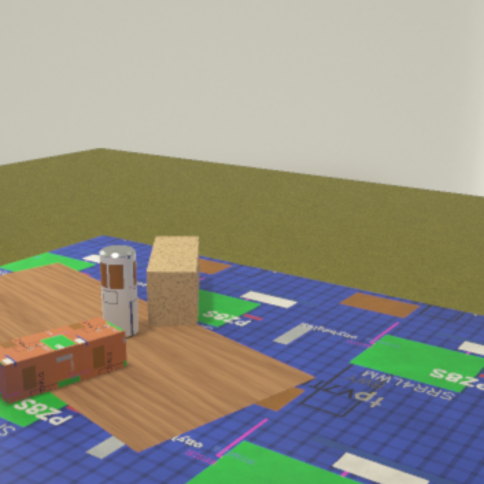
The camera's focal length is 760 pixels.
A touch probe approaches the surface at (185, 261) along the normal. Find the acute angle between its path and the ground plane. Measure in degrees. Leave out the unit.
90
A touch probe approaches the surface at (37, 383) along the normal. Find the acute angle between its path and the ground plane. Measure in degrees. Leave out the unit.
0
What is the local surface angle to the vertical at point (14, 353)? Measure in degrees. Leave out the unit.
90
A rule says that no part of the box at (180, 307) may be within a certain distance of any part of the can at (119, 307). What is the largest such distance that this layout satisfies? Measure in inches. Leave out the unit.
0.9
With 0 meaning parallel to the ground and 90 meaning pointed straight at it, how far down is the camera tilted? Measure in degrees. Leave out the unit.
16
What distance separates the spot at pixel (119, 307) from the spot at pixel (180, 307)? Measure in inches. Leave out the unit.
4.1
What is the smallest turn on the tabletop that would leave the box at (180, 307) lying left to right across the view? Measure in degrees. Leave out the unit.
88
